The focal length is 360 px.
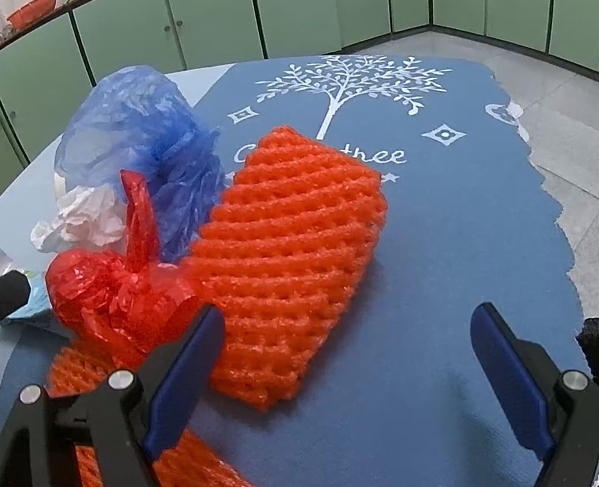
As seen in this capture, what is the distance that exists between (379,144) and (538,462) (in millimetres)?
225

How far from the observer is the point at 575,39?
125.9 centimetres

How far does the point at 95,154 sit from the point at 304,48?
74.64 inches

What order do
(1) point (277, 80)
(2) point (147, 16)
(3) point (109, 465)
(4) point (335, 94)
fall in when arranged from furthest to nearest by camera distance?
(2) point (147, 16) > (1) point (277, 80) > (4) point (335, 94) > (3) point (109, 465)

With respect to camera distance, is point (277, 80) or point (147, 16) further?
point (147, 16)

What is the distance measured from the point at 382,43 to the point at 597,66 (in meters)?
1.355

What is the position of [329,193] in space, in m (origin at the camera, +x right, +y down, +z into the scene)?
(0.012, -0.020, 0.143)

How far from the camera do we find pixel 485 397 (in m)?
0.119

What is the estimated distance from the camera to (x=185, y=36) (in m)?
1.386

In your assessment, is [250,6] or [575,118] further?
[250,6]

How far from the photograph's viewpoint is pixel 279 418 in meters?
0.132

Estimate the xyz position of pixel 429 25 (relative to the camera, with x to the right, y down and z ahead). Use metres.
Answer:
(0.898, -1.564, 2.072)

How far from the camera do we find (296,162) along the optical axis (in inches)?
5.98

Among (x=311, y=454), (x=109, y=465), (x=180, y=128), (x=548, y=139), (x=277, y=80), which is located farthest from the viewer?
(x=548, y=139)

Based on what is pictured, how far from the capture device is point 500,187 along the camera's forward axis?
7.62 inches

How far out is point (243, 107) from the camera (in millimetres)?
338

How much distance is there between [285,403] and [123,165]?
129 millimetres

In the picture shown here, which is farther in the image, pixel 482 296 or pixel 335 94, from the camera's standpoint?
pixel 335 94

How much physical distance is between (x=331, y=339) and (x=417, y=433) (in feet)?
0.184

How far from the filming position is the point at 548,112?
1125 millimetres

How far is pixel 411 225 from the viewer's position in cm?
18.9

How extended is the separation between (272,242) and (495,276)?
10.9 cm

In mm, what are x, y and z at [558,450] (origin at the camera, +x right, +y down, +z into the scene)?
(47, 42, 45)
